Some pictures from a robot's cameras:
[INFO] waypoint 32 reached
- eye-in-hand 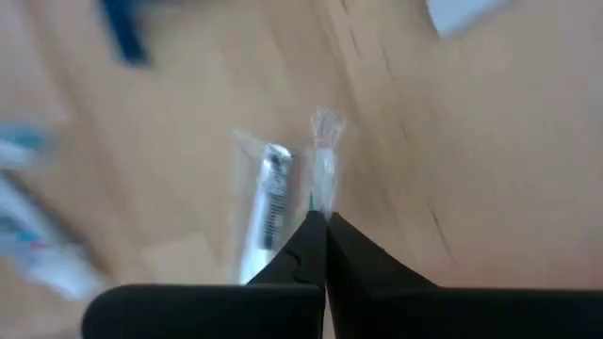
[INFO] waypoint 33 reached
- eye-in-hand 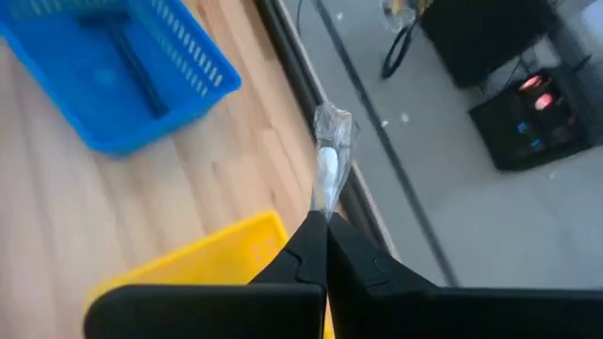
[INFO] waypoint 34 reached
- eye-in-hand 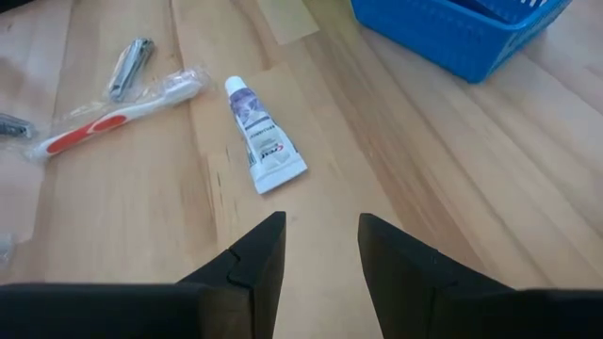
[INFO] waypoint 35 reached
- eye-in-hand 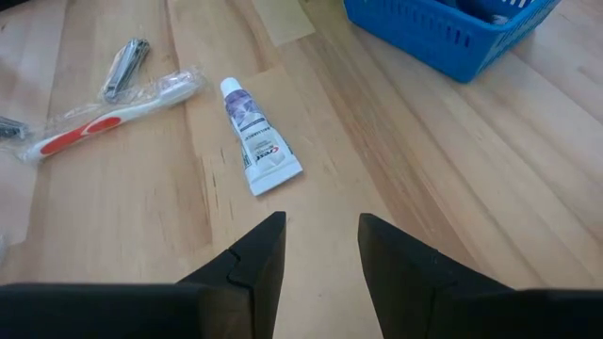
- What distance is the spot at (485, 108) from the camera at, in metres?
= 0.209
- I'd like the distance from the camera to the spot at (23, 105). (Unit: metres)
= 0.310
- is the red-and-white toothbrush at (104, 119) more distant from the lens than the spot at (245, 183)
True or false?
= True
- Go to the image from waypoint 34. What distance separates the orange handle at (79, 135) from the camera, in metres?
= 0.262
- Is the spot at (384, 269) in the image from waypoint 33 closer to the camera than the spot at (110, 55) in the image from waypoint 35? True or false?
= True
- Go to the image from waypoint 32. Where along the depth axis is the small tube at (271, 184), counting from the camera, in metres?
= 0.132
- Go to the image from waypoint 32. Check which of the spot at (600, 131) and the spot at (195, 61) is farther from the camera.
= spot at (195, 61)
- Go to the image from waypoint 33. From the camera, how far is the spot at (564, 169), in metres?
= 2.362
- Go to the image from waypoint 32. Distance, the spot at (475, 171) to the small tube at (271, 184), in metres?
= 0.079
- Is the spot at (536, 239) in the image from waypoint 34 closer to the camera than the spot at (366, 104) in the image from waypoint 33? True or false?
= True
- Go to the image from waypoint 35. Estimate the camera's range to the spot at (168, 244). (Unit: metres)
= 0.199
